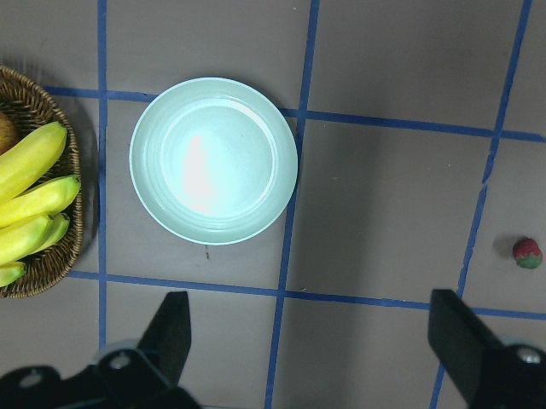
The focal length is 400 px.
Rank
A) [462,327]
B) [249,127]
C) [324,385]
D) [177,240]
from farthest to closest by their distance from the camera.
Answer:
[324,385], [177,240], [249,127], [462,327]

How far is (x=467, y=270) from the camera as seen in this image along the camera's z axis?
1.717 ft

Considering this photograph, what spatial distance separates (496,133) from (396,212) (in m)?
0.152

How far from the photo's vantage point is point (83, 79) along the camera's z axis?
18.21 inches

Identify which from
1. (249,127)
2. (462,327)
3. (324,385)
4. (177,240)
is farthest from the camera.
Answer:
(324,385)

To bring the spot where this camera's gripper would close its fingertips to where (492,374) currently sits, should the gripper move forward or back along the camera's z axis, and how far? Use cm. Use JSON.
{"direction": "back", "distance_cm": 6.2}

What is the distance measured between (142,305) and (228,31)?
0.363 m

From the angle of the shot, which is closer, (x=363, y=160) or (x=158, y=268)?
(x=363, y=160)

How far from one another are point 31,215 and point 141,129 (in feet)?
0.495

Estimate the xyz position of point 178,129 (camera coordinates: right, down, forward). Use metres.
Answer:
(-0.119, -0.086, 0.468)

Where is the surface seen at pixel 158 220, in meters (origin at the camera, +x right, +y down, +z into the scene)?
(-0.146, 0.021, 0.479)

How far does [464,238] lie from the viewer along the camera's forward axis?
0.512 metres

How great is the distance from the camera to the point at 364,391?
567 millimetres

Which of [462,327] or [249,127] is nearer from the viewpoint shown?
[462,327]

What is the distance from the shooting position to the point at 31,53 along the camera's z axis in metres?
0.455

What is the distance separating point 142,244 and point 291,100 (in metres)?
0.261

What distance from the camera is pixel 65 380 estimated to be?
100 millimetres

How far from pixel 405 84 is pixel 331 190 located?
0.496 ft

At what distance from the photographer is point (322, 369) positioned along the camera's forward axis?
21.96 inches

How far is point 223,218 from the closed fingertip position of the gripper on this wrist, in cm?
34.5

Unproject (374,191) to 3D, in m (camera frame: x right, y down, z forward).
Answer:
(0.118, -0.015, 0.496)

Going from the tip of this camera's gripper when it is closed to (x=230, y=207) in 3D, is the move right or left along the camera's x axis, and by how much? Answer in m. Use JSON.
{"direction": "left", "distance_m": 0.072}

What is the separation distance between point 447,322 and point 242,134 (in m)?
0.376

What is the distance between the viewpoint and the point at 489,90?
18.45 inches

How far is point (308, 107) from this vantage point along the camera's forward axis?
1.546 ft

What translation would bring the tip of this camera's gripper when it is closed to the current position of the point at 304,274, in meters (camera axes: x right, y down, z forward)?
(0.021, 0.055, 0.363)

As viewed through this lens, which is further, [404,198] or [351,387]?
[351,387]
